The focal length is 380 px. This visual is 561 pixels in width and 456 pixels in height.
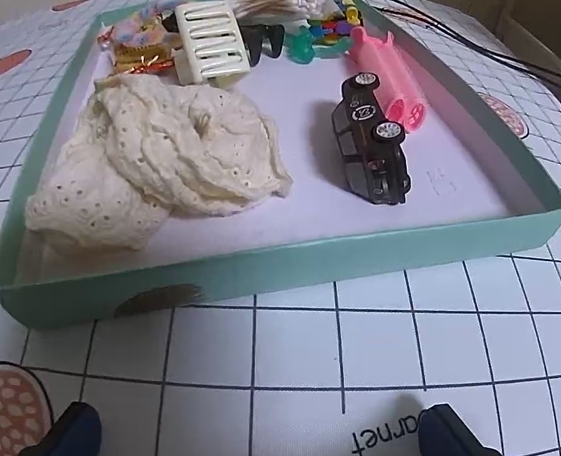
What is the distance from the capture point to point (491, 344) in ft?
0.409

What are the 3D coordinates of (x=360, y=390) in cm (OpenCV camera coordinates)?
(2.6, 5.1, 11.3)

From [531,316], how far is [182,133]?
15.5 cm

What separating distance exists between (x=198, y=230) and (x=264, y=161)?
0.129 ft

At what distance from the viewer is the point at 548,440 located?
100 mm

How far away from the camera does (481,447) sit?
0.239ft

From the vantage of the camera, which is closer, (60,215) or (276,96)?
(60,215)

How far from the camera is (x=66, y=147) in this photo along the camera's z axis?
13.3 centimetres

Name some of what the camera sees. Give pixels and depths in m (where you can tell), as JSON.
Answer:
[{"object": "shallow teal tray", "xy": [281, 263], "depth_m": 0.121}, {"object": "black toy car", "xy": [373, 142], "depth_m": 0.150}, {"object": "pink toy", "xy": [392, 73], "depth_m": 0.213}, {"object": "black cord", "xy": [528, 66]}, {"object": "white hair clip", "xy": [212, 39], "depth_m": 0.190}, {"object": "cream lace cloth", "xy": [161, 154]}]

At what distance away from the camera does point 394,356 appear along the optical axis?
121 mm

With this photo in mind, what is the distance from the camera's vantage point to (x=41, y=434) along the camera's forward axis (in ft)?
0.308

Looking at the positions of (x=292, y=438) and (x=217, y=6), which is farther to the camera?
(x=217, y=6)

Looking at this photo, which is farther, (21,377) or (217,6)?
(217,6)

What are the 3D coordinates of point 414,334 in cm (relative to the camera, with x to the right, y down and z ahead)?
(4.8, 3.6, 12.6)

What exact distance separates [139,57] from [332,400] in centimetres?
22.5

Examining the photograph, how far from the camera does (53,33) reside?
34.1cm

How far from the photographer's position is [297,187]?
167mm

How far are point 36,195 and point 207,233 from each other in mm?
68
